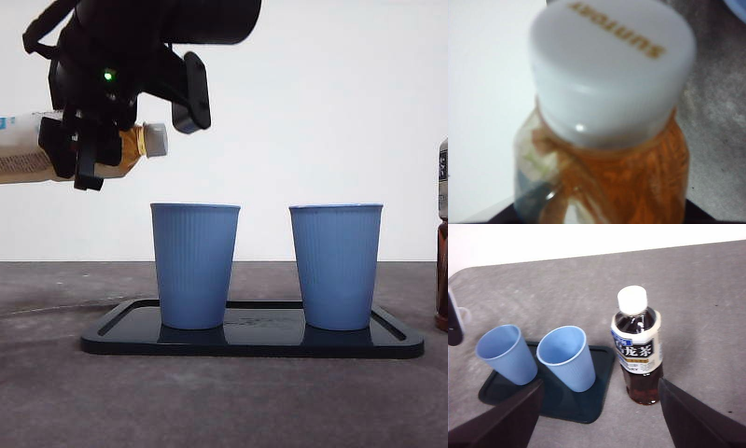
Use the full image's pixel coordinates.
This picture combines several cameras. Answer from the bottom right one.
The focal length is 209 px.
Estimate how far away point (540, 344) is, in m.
0.343
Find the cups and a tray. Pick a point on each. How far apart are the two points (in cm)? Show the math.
Cups: pixel (509, 355), depth ≈ 35.5 cm
Tray: pixel (588, 408), depth ≈ 36.3 cm
Offset across the image ≈ 16.2 cm
Depth offset = 36.3 - 35.5 = 0.8 cm
Straight-line distance = sqrt(offset across the image^2 + depth offset^2) = sqrt(16.2^2 + 0.8^2) = 16.2 cm
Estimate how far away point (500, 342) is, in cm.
40.7
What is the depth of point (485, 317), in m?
0.623
